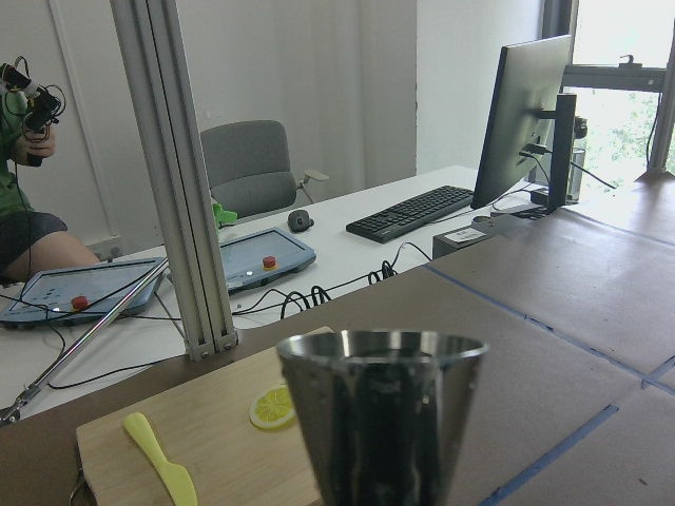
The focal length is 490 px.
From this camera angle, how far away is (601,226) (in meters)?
1.006

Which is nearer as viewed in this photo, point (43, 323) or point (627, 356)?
point (627, 356)

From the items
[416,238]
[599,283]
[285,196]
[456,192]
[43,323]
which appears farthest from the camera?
[285,196]

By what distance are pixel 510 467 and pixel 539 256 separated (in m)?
0.506

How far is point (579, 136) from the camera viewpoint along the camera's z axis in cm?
126.9

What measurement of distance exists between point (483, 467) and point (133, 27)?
57.0cm

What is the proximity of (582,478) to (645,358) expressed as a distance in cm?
23.3

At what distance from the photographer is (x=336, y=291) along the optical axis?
3.400 feet

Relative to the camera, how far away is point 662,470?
466mm

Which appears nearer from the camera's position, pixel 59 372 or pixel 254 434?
pixel 254 434

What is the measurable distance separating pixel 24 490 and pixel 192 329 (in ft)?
0.799

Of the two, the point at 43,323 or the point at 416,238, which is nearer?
the point at 43,323

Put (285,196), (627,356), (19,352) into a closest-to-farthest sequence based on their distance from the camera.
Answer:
1. (627,356)
2. (19,352)
3. (285,196)

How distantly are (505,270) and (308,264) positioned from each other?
461 mm

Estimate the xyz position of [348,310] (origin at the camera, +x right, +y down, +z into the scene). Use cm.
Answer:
(1.6, 8.6, 76.7)

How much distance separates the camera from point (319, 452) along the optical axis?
0.224 metres

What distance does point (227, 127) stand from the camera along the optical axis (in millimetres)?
2260

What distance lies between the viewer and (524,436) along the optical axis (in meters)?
0.516

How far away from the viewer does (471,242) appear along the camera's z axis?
1054mm

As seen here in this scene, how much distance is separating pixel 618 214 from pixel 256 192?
1.639 m

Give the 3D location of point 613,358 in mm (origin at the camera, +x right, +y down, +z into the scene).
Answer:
(350, 131, 623)

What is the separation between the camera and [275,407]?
54.7cm

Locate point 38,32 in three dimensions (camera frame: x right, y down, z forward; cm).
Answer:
(-126.5, -94.5, 205.8)
